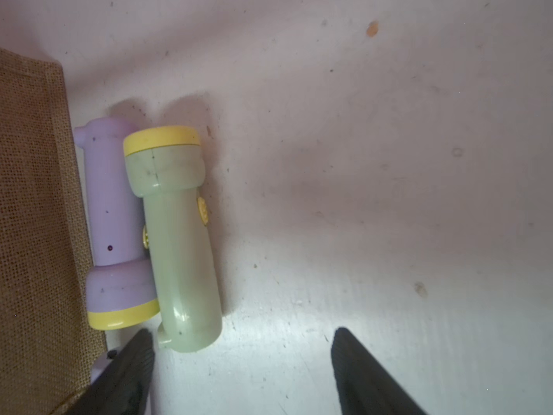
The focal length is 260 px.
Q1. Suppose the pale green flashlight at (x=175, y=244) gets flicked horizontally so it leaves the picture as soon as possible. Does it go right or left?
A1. Left.

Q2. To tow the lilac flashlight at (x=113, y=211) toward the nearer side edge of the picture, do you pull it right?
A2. No.

